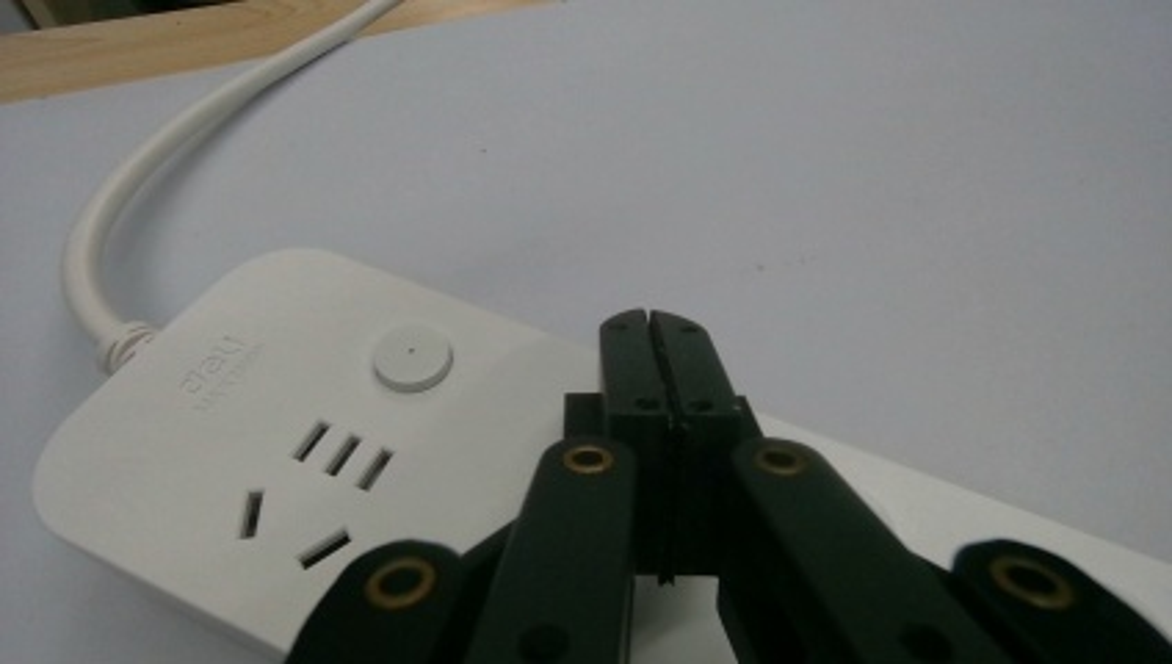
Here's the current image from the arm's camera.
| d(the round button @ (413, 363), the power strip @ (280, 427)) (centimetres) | 2.5 |
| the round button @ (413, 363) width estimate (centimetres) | 1.4 |
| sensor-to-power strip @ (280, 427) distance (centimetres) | 10.3 |
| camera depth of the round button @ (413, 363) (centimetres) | 11.1 |
